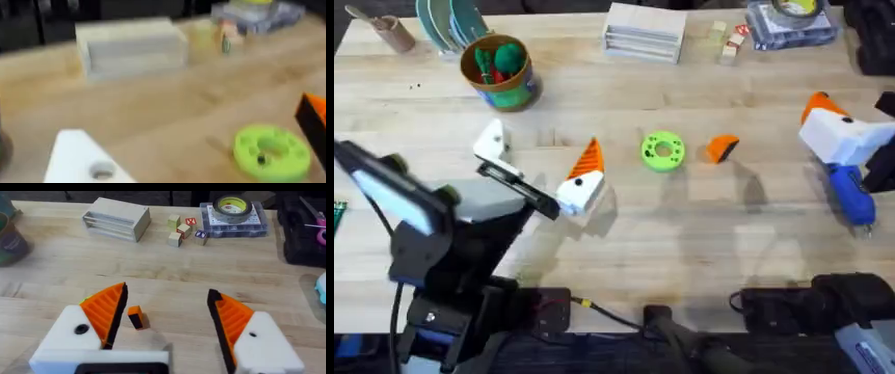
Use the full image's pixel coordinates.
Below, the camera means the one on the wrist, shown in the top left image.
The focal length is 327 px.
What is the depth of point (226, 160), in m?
0.398
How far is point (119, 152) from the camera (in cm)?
40.4
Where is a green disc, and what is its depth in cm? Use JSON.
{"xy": [273, 154], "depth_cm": 40.9}
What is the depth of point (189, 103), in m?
0.498
